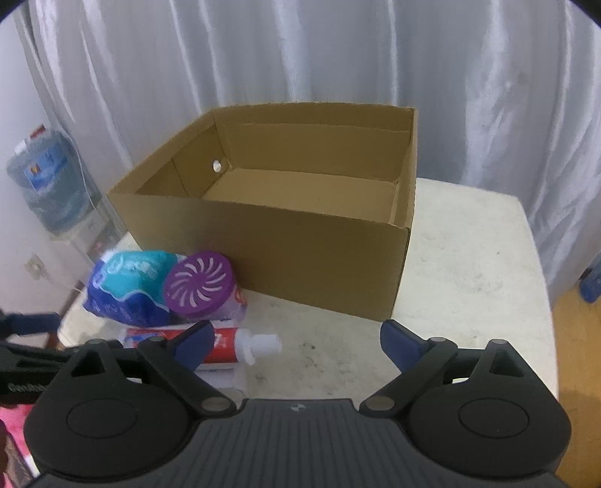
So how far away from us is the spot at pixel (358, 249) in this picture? Roughly 17.2 centimetres.
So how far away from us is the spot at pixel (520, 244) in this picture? Roughly 25.5 centimetres.
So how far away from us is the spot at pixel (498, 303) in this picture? Roughly 21.8 centimetres.
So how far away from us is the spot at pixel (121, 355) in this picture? Roughly 7.1 centimetres.
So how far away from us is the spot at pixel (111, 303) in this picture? Roughly 22.7 centimetres.
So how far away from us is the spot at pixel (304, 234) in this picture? Roughly 18.0 centimetres.
